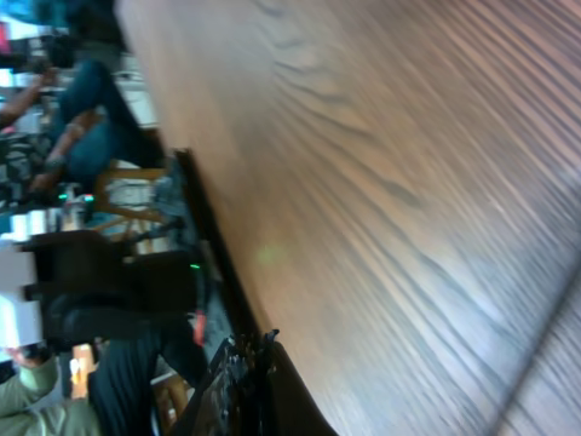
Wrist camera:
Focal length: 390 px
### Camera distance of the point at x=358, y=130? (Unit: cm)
The camera is separated from the point at x=358, y=130 by 23.4 cm.

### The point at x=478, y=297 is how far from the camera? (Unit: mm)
The distance from the camera to the point at x=478, y=297 is 184 mm.

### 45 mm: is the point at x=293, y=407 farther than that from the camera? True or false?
True.

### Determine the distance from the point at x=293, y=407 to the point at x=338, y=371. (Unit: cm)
The point at x=338, y=371 lies at a distance from the point at x=293, y=407 of about 22.3 cm.

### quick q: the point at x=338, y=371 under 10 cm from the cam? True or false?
False.

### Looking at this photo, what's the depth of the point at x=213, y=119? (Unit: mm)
The range from the camera to the point at x=213, y=119 is 397 mm.

